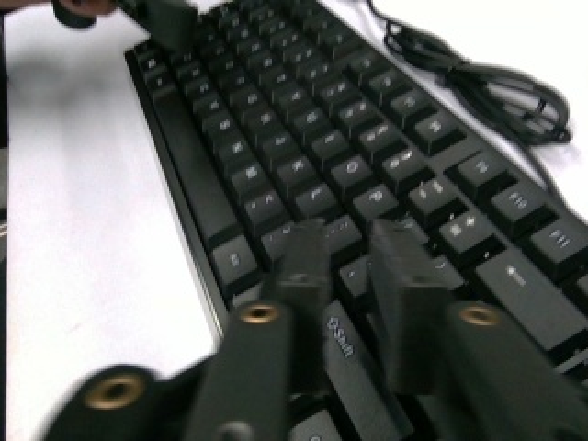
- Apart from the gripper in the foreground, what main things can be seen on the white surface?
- A black keyboard and a coiled cable
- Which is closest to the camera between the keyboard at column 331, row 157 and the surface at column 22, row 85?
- the keyboard at column 331, row 157
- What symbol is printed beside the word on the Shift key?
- An upward-pointing arrow outline
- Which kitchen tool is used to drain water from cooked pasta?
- A colander
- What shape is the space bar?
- It is a long, narrow rectangle.
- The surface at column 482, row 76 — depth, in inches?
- ~7.7 in
